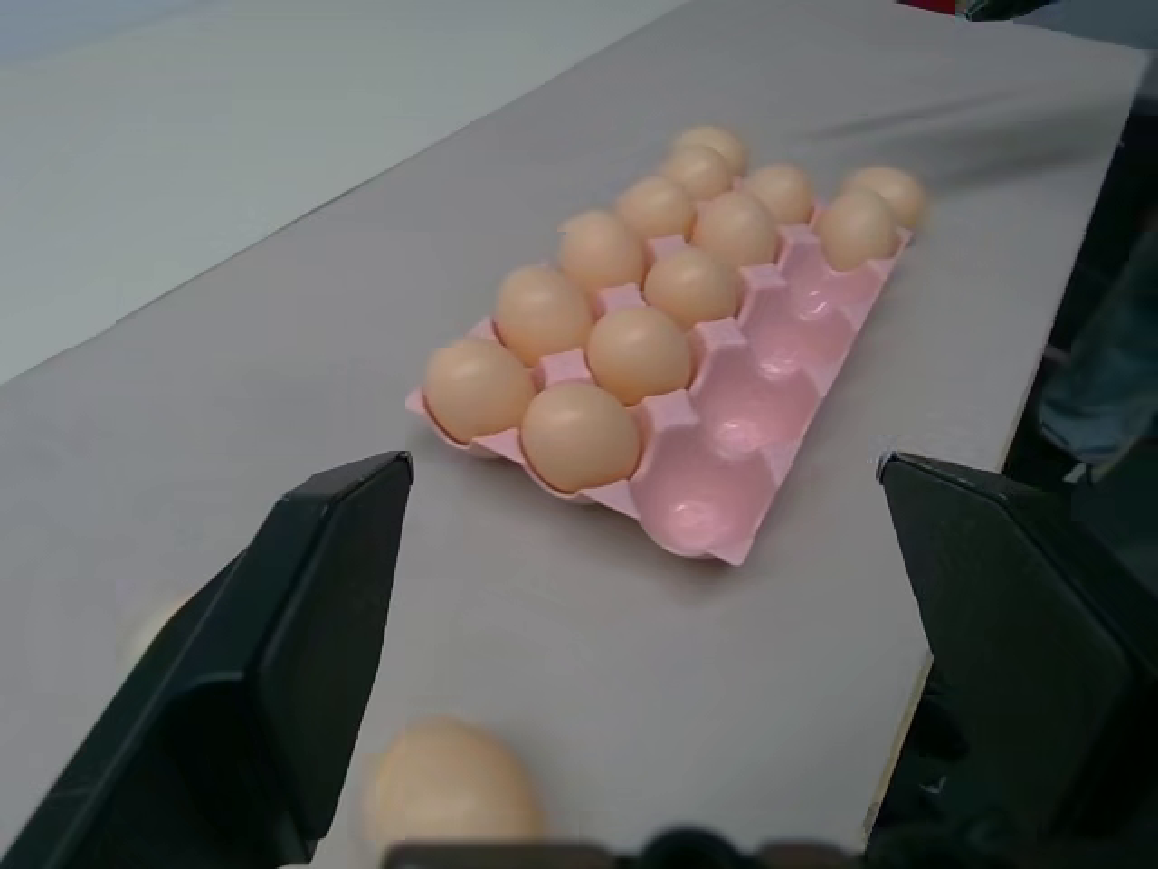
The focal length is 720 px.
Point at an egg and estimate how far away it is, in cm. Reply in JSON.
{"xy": [581, 435], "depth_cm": 23.3}
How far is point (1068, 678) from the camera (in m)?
0.065
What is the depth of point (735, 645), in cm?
22.6
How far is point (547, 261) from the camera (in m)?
0.369
